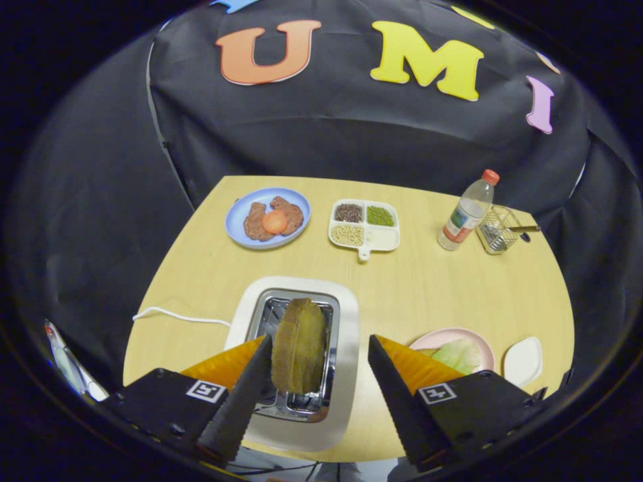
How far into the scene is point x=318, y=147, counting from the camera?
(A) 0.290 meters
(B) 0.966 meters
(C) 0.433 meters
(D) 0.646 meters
D
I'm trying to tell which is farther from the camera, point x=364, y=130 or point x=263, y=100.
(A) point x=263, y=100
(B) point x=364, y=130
B
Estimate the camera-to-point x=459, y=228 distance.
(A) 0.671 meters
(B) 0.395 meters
B
